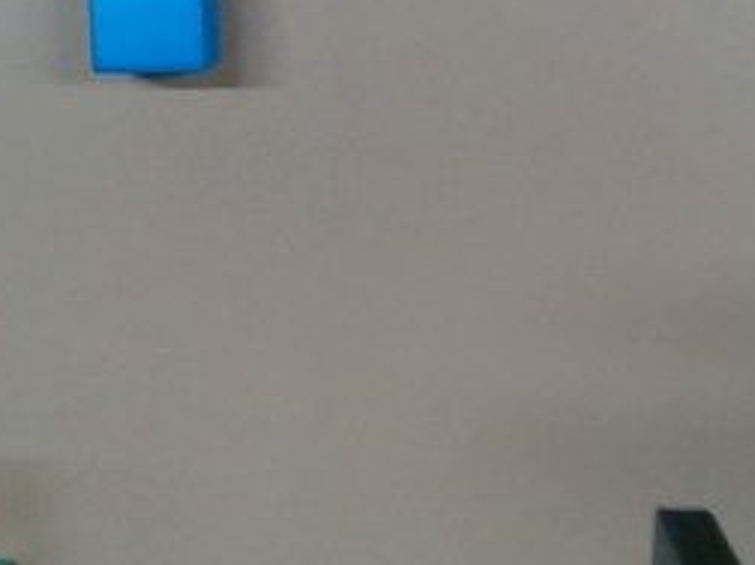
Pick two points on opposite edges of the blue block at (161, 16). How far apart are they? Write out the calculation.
Actual span ≈ 5.5 cm
Opposite edges: (91, 16), (218, 16)
Span in pixels = 218 − 91 = 127 px
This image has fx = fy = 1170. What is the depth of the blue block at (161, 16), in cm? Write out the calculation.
Depth = focal length × actual span / span in pixels = 1170 × 5.5 / 127 = 50.7 cm
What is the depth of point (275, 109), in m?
0.562
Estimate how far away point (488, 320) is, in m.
0.574
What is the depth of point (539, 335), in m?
0.575
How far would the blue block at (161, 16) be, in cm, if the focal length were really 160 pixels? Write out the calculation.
Depth = focal length × actual span / span in pixels = 160 × 5.5 / 127 = 6.9 cm
